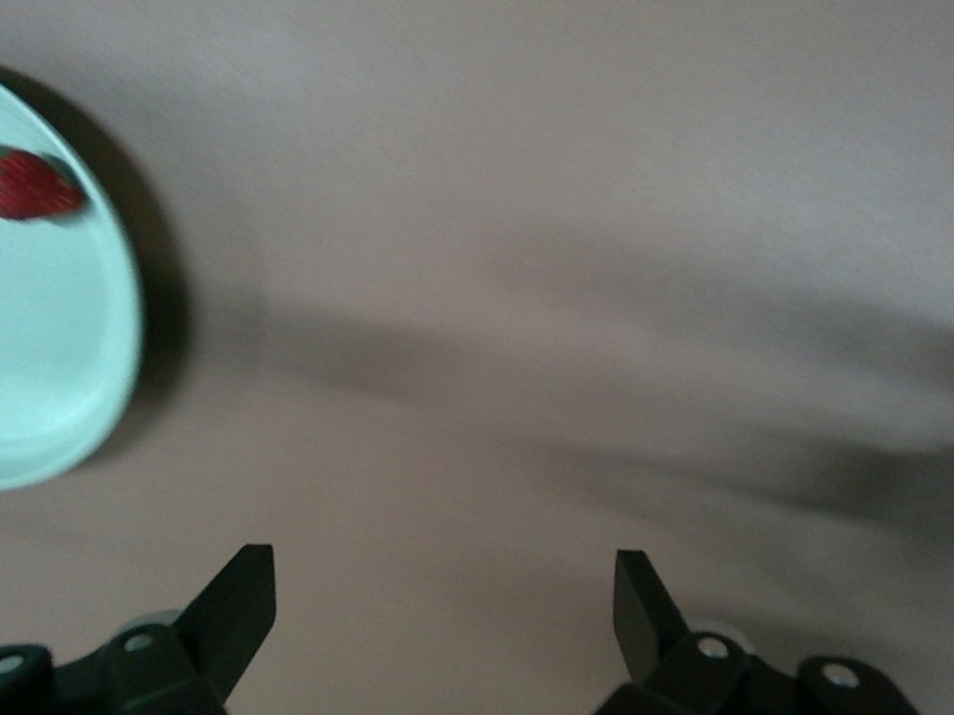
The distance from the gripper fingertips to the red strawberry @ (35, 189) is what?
23 cm, roughly.
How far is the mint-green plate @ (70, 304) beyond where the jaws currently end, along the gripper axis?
The mint-green plate @ (70, 304): 11 cm.
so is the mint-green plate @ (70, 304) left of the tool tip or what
yes
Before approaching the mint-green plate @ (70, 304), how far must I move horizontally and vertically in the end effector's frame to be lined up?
Move 18 cm to the left and 8 cm up.
